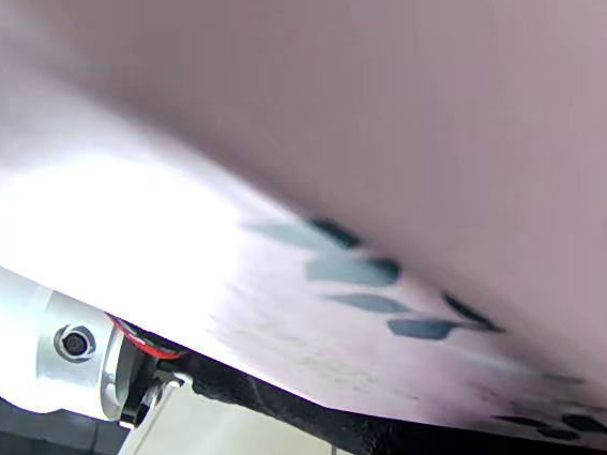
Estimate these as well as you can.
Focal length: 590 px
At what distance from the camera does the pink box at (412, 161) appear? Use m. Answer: It's roughly 0.054m from the lens.
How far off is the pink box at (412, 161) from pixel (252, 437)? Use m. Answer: Around 0.911m, point to point.
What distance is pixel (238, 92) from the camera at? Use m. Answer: About 0.050m.
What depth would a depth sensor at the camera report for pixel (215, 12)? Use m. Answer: It's roughly 0.050m from the lens.
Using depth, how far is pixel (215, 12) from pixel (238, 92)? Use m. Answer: Somewhere around 0.006m.
